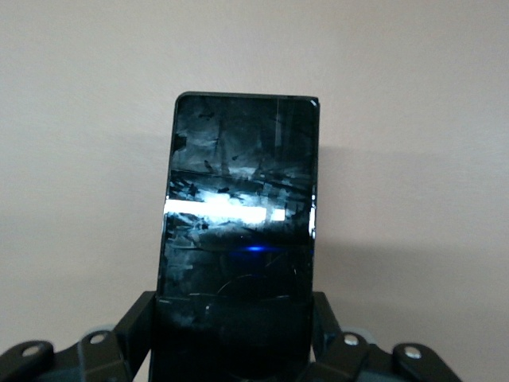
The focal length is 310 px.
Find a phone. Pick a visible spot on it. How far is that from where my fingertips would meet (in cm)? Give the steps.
Where the fingertips would meet: at (236, 304), depth ≈ 16.4 cm
Phone: at (234, 300), depth ≈ 13.3 cm
Forward = object depth − fingertip depth = 13.3 − 16.4 = -3.1 cm
Right of the fingertips ≈ 0.1 cm
Down from the fingertips ≈ -1.3 cm
Straight-line distance = √(forward² + right² + down²) = √((-3.1)² + 0.1² + (-1.3)²) = 3.4 cm
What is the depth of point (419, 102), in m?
0.215
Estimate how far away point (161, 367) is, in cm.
13.2
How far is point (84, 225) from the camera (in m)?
0.224
